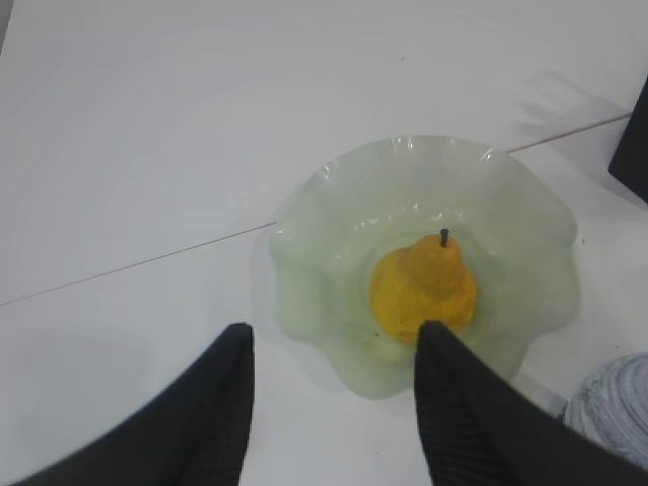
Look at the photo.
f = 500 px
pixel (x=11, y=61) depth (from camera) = 72.7 centimeters
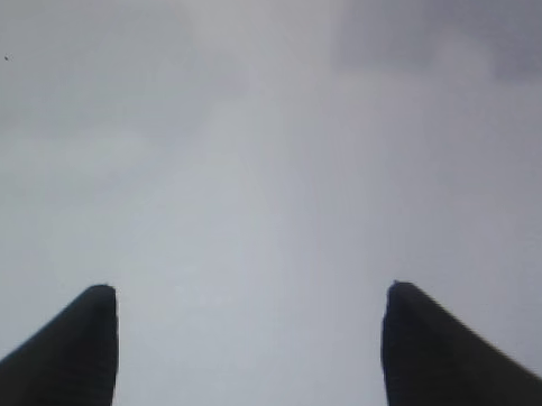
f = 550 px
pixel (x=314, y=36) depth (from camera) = 24.0 centimeters
